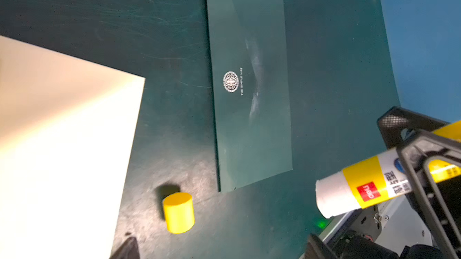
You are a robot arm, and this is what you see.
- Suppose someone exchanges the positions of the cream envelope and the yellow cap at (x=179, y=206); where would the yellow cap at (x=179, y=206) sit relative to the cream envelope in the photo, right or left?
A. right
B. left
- B.
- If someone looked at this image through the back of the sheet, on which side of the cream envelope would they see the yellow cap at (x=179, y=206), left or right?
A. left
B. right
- A.
